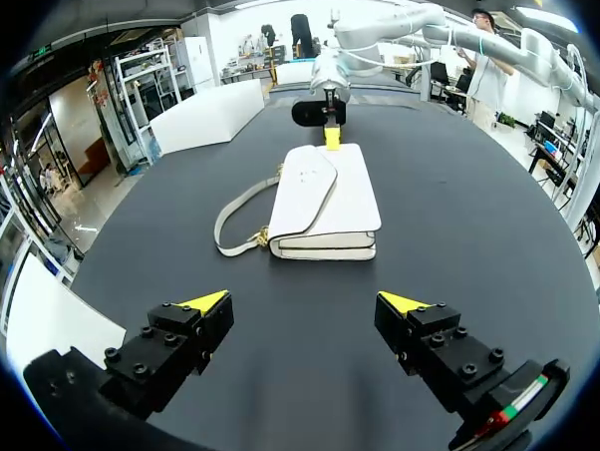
3D dist the bag at <323, 200> to the spot at pixel <347, 256> (cm): 7.9
camera depth of the bag at <323, 200> (cm): 27.0
the spot at pixel <347, 256> depth value (cm): 25.8
the spot at pixel <251, 152> distance from viewpoint (cm): 52.7
